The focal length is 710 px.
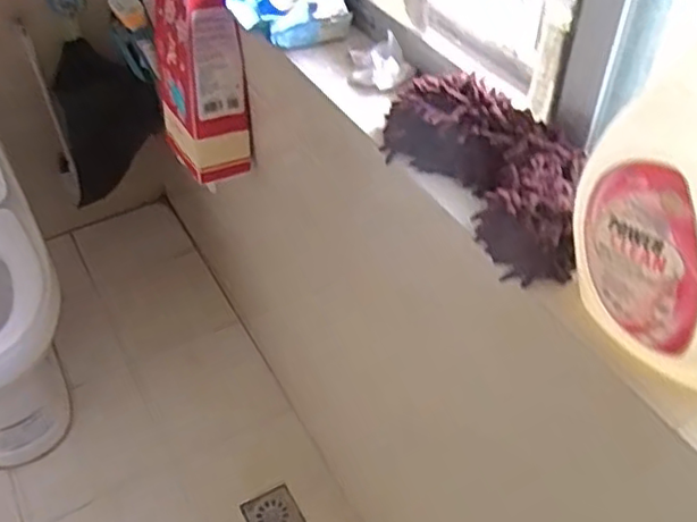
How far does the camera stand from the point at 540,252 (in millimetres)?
583

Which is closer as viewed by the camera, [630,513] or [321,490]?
[630,513]

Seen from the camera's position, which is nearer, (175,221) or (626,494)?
(626,494)

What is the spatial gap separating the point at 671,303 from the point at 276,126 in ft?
2.963

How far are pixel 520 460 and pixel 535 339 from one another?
0.250 meters

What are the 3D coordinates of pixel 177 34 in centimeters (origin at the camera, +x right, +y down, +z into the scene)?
(-26.2, -34.7, 108.3)

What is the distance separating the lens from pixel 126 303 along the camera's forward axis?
1.984 metres

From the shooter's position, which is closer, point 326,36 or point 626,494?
point 326,36

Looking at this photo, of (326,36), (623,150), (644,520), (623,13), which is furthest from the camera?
(644,520)

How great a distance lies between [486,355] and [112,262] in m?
1.172

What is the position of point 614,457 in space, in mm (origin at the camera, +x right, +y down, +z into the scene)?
(517, 383, 1374)

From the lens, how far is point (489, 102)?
2.241 feet

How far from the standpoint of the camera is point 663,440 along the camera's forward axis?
1.334 metres

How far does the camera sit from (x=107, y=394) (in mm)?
1705

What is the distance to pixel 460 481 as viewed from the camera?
1.457m

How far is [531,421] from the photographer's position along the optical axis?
57.69 inches

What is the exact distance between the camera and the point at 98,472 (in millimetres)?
1568

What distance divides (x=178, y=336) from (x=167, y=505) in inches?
18.06

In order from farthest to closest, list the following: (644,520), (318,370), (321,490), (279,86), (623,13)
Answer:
(318,370), (321,490), (644,520), (279,86), (623,13)

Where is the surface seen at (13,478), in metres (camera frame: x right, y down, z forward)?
(-0.742, 0.481, 1.565)

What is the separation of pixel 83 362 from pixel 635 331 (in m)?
1.554

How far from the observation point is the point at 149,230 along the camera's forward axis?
221.1cm

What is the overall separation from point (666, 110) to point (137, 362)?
61.52 inches
